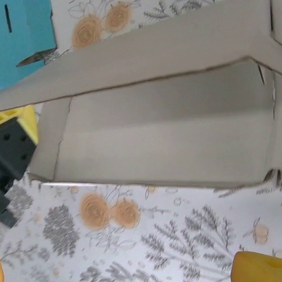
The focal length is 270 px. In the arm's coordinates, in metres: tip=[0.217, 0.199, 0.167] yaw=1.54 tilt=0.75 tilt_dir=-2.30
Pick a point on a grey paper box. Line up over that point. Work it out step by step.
Grey paper box: at (167, 131)
Spot straight below the gripper: (225, 209)
Offset right in the picture ≈ -0.046 m
Offset up in the picture ≈ 0.068 m
Picture right, in the arm's axes = (cos(yaw), sin(yaw)) = (cos(1.54), sin(1.54)) = (0.031, 1.000)
Picture up, in the arm's axes = (-sin(yaw), cos(yaw)) = (-1.000, 0.031)
Move = offset right * picture right + offset up * picture up = -0.046 * (0.031, 1.000) + 0.068 * (-1.000, 0.031) = (-0.069, -0.044) m
New position = tip + move = (0.217, 0.199) + (-0.069, -0.044) = (0.148, 0.155) m
Distance to move = sqrt((-0.069)^2 + (-0.044)^2) = 0.082 m
Lined up already (within 0.02 m)? 0.082 >= 0.02, so no
